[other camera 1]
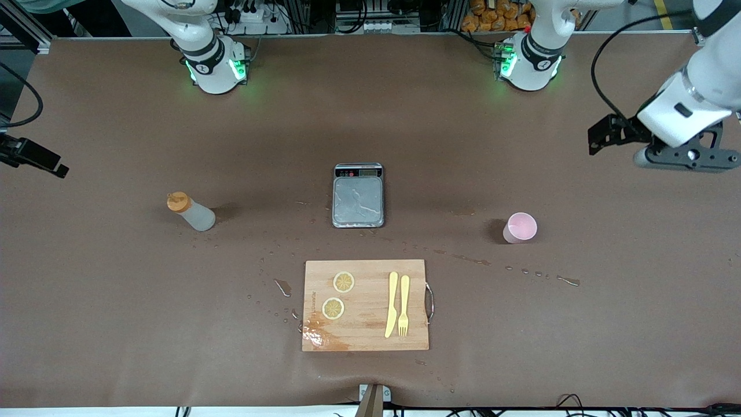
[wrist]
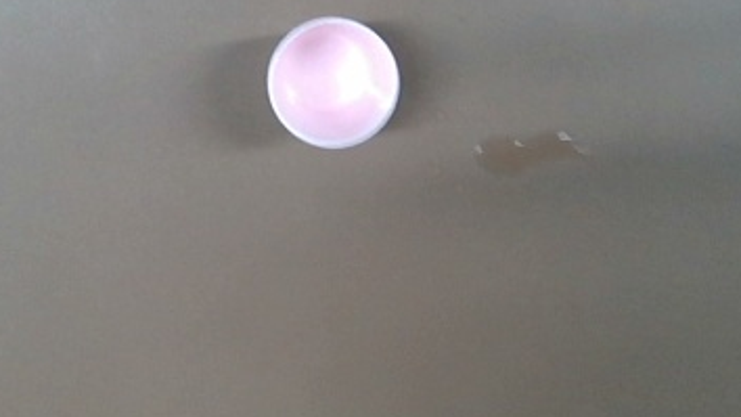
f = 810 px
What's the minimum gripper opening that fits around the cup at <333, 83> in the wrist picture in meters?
0.082

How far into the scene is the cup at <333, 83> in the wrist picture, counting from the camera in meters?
0.532

